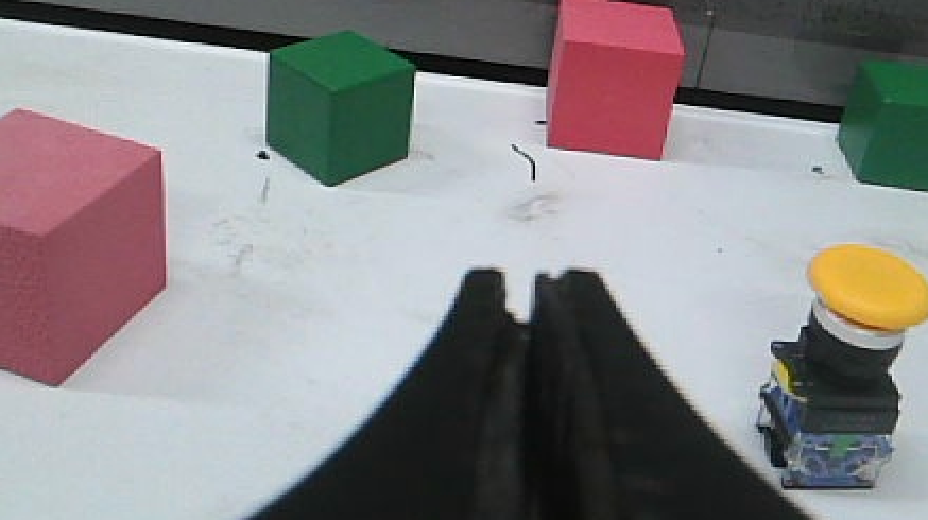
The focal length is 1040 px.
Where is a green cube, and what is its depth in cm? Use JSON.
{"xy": [340, 92], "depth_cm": 44.4}
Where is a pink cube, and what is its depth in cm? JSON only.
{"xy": [24, 230], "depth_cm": 31.1}
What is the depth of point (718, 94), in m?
0.596
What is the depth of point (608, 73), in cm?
50.4
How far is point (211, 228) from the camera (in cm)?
42.5
